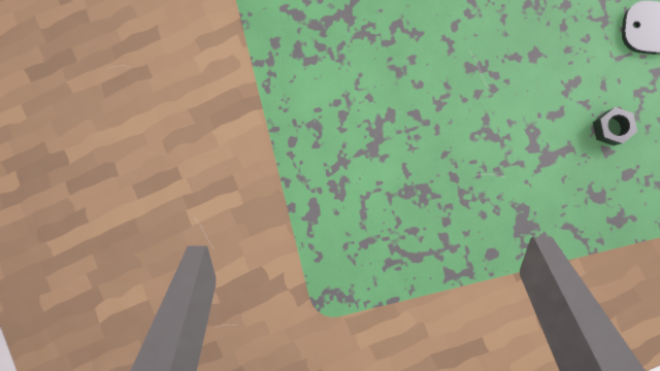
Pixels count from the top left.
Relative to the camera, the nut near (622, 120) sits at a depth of 9.2 inches.
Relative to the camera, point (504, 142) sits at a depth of 9.5 inches.
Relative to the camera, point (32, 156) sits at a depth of 10.1 inches.
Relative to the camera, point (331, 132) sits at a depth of 9.7 inches.
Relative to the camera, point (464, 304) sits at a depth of 9.3 inches.
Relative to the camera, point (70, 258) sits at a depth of 9.8 inches.
